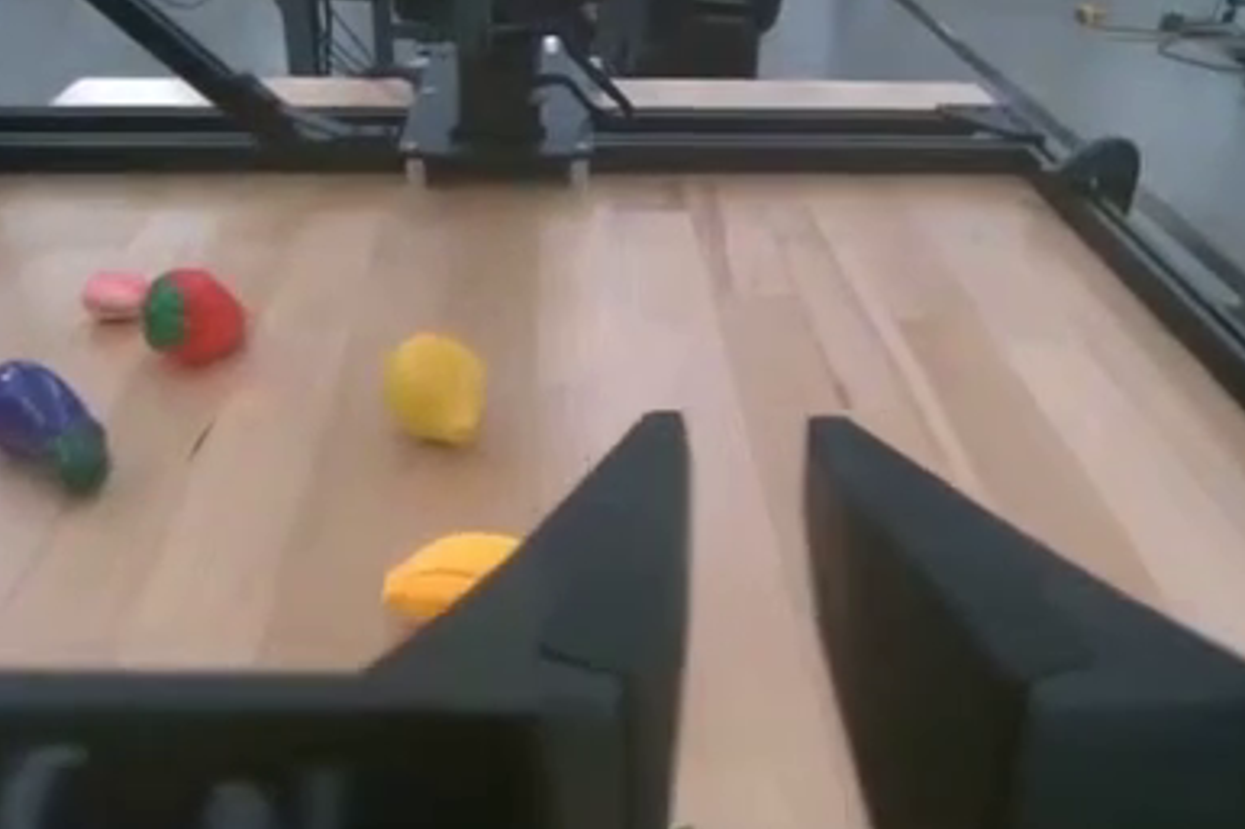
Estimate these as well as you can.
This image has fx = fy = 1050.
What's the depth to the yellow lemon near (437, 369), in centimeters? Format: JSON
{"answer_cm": 44.2}
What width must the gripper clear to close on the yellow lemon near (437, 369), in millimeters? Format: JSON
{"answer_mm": 39}
